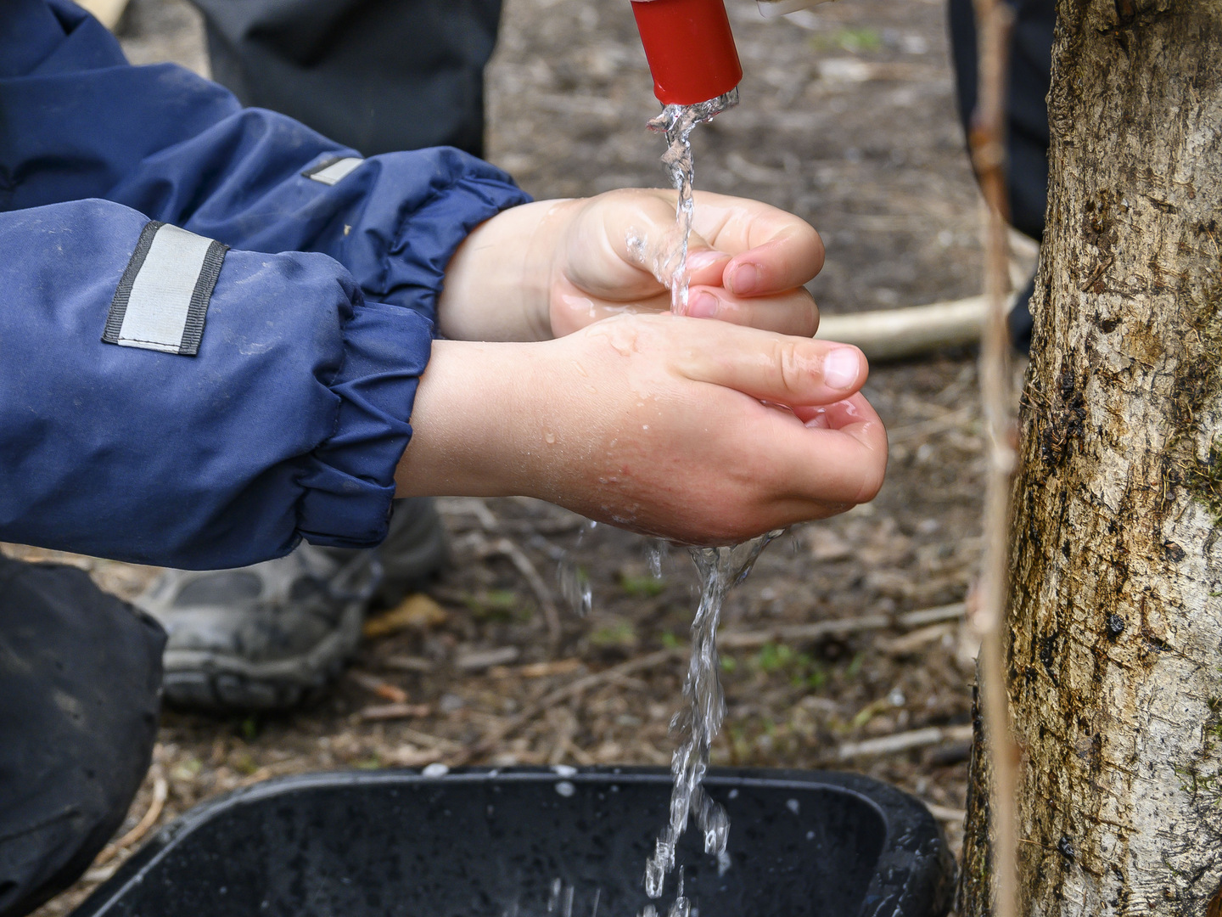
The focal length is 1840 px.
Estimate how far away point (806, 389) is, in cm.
45.1
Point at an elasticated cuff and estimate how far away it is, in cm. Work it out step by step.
Position in the image: (366, 430)
Edge pixels: (333, 543), (398, 309)
Apparent size = √((398 − 333)² + (543 − 309)²) = 243 px
True size ≈ 6.2 cm
Distance = focal length × true size / apparent size = 1840 × 6.2 / 243 = 46.9 cm
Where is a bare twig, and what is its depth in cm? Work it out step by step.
Position in the image: (836, 628)
Edge pixels: (719, 642), (963, 612)
Apparent size = √((963 − 719)² + (642 − 612)²) = 246 px
True size ≈ 10.6 cm
Distance = focal length × true size / apparent size = 1840 × 10.6 / 246 = 79.3 cm
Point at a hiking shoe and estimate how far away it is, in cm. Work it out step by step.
Position in the image: (285, 616)
Edge pixels: (165, 671), (445, 541)
Apparent size = √((445 − 165)² + (671 − 541)²) = 309 px
True size ≈ 13.3 cm
Distance = focal length × true size / apparent size = 1840 × 13.3 / 309 = 79.2 cm
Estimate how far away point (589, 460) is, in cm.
46.2
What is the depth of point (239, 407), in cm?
45.3
